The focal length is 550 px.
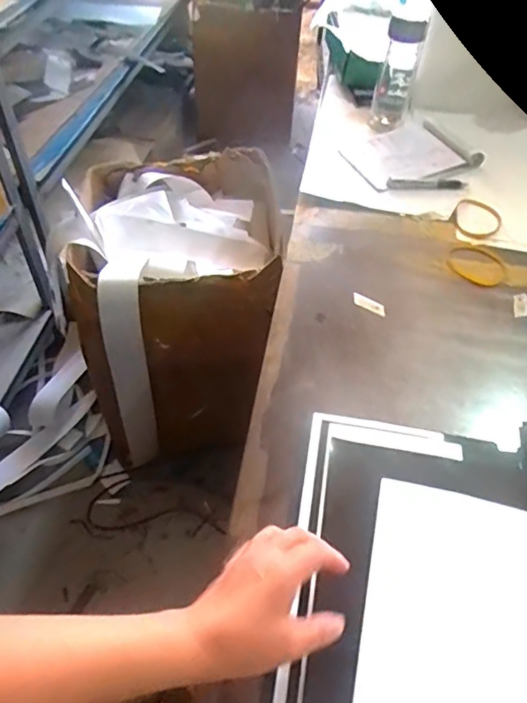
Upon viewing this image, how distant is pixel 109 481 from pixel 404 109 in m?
1.137

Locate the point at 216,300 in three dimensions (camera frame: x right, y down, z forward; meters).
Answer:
(-0.098, -0.108, 1.157)

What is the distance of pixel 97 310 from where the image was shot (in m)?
1.170

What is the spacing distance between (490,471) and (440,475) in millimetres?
53

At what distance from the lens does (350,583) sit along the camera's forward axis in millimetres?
489

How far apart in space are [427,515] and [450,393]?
0.529 feet

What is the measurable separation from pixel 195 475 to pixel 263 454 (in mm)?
907

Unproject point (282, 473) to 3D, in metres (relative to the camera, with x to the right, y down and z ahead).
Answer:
(0.019, 0.125, 0.566)

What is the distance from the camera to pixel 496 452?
0.581 metres

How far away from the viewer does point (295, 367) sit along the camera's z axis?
2.160 feet

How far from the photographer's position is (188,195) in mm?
1438

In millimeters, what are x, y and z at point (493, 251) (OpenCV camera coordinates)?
(338, -146, 808)

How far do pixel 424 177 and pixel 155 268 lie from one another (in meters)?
0.602

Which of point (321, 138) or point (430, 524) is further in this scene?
point (321, 138)

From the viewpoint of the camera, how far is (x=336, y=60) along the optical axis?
1.124 meters

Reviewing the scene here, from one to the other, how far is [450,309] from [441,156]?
13.81 inches

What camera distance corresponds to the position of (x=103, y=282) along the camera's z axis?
1126mm

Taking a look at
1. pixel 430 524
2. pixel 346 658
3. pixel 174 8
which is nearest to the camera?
pixel 346 658

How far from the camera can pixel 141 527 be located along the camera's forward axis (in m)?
1.434

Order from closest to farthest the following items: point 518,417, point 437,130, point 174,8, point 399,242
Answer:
point 518,417, point 399,242, point 437,130, point 174,8

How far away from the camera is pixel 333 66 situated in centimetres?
114.2

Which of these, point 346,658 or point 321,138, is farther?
point 321,138

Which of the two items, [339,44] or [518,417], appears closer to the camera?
[518,417]
